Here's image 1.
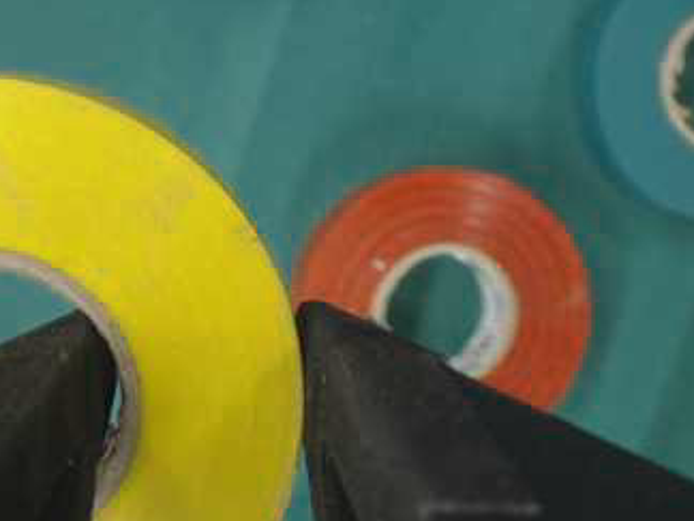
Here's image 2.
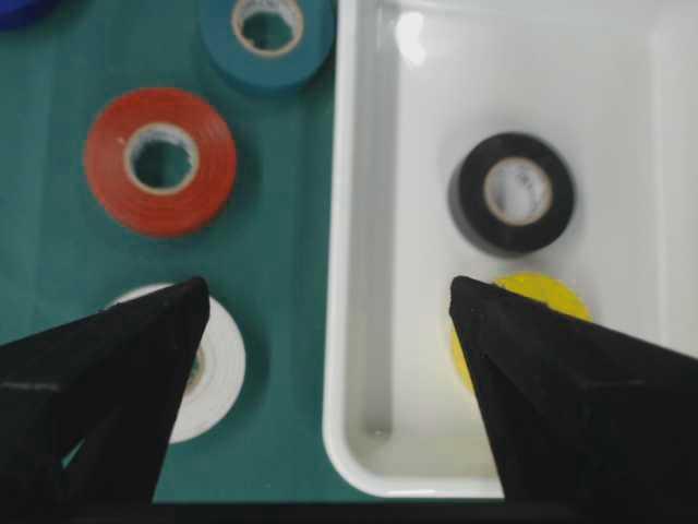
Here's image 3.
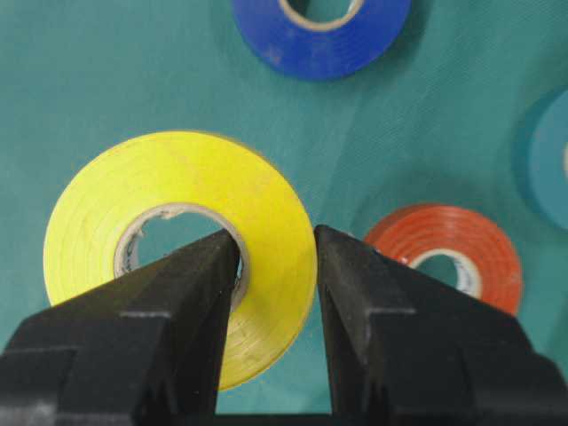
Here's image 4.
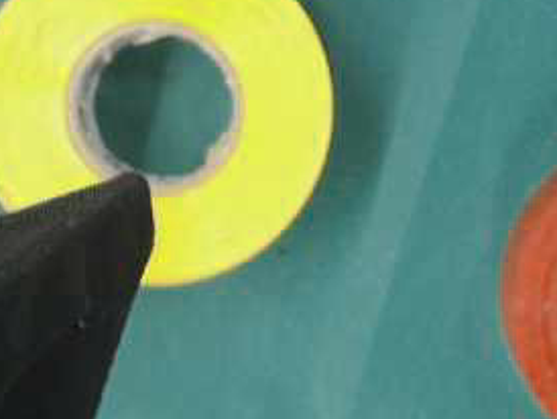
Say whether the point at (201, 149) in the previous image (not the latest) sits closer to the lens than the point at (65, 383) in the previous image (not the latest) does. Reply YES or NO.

NO

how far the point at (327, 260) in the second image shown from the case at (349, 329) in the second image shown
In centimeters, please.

About 5.0 cm.

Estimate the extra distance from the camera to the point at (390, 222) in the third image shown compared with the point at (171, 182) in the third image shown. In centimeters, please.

by 11.2 cm

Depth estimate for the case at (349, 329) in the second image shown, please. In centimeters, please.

Looks like 34.2 cm.

